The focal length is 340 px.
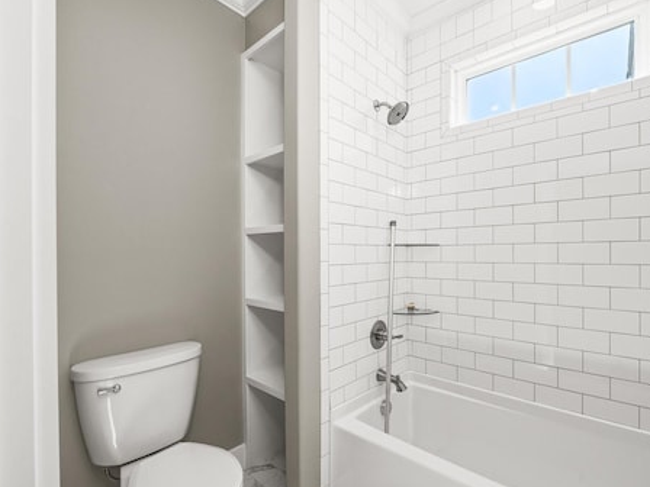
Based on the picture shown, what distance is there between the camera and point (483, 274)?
1753mm

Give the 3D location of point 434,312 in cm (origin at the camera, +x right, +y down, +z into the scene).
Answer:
(64, 40, 188)

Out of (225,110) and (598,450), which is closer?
(598,450)

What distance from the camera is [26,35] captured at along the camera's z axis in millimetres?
407

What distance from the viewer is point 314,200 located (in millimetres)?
1546

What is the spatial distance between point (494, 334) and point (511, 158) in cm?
92

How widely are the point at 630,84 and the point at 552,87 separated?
350 millimetres

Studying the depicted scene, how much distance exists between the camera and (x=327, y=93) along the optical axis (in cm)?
163

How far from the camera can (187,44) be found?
184cm

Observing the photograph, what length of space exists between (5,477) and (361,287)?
1.51 meters

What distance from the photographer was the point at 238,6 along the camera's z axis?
2030 mm

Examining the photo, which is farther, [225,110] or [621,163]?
[225,110]

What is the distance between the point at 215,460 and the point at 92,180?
1238 mm

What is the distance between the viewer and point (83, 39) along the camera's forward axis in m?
1.54

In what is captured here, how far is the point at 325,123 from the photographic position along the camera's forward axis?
1.62 metres

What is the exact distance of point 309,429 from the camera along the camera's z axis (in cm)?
149

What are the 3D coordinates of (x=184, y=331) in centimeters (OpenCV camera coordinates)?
(-68, 44, 176)

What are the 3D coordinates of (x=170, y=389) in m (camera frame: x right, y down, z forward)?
(-0.65, 0.64, 1.53)

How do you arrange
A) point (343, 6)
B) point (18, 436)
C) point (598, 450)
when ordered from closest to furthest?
point (18, 436) < point (598, 450) < point (343, 6)

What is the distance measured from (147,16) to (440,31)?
1542mm

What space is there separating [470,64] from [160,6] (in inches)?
64.0

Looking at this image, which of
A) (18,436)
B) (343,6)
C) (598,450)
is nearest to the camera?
(18,436)
